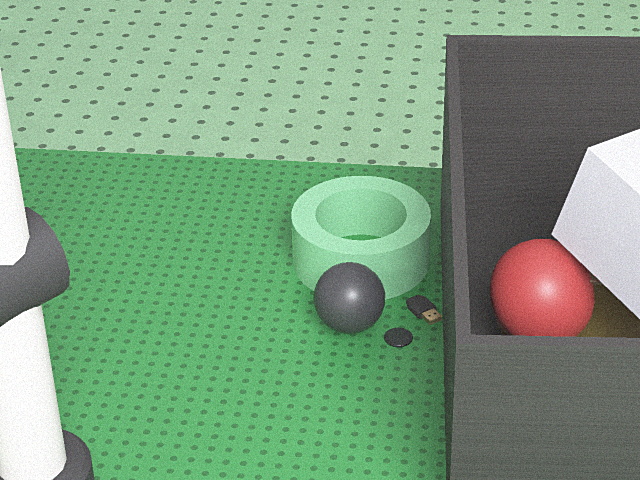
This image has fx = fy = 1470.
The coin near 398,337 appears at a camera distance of 45.5 inches.
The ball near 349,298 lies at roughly 44.4 inches from the camera.
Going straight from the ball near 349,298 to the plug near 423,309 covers 3.1 inches.
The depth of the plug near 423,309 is 46.3 inches.
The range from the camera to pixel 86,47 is 126.0 inches.
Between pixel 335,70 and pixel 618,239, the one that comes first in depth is pixel 618,239.
